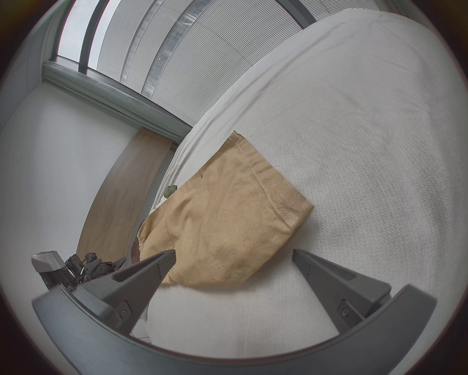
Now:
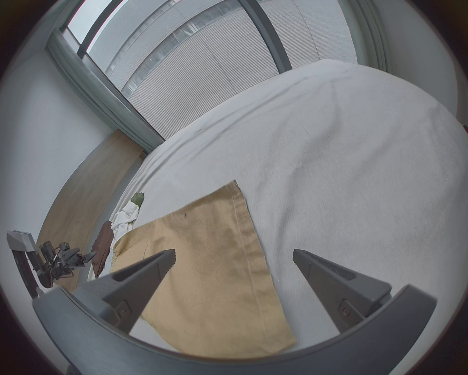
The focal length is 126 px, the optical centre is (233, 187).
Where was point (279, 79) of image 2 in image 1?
[306, 32]
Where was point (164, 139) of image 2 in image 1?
[192, 126]
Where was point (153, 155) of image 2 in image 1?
[183, 144]
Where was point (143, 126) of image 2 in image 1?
[167, 118]
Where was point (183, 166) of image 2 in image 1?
[217, 143]
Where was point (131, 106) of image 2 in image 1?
[150, 101]
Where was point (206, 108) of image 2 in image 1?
[230, 83]
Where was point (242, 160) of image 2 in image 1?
[317, 107]
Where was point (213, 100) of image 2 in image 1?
[236, 73]
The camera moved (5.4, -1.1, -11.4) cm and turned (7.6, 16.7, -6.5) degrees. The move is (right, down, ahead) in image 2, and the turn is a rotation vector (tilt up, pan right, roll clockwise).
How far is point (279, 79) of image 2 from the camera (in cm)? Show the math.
In image 1: (306, 32)
Lens distortion: too large to triangulate
Depth ≈ 57.0 cm
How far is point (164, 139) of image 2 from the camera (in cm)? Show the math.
In image 1: (192, 126)
Lens distortion: too large to triangulate
Depth ≈ 122.6 cm
